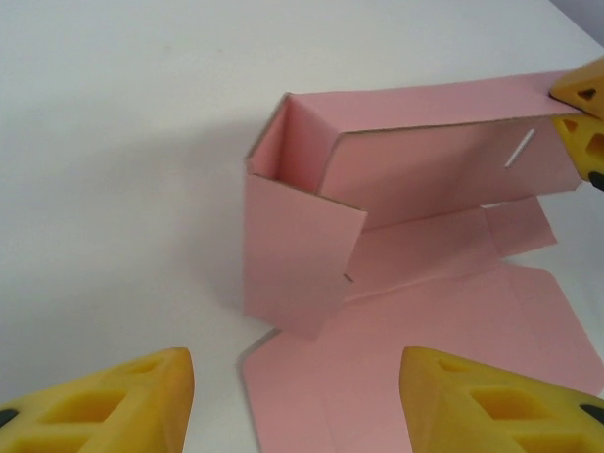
Q1. The spot at column 468, row 97 and the spot at column 94, row 333: which of them is farther from the lens? Answer in a sentence.
A1. That's the spot at column 94, row 333.

Q2. i need the depth for the spot at column 577, row 388
I need it in centimeters. Answer in a sentence.
A2. The camera is 24.6 centimeters from the spot at column 577, row 388.

Q3. Which is nearer to us in this shot, the spot at column 175, row 306 or the spot at column 419, row 419? Answer in a sentence.
A3. The closer one is the spot at column 419, row 419.

Q4. Work out how far the spot at column 577, row 388 is from the spot at column 175, row 306. I need it in centimeters. Tell me briefly.
A4. Estimated: 25.3 centimeters.

Q5. From the camera, how far is the spot at column 39, row 191, in centimeters? Answer in a sentence.
A5. It's 20.5 centimeters away.

Q6. If I'm looking through this camera, how far away is the spot at column 392, row 298, in centimeters? Tell me briefly.
A6. 23.8 centimeters or so.

Q7. What's the as-the-crow-flies distance from the spot at column 419, row 419 to the spot at column 39, row 191, in centimeters? Tell me briefly.
A7. About 21.7 centimeters, straight-line.

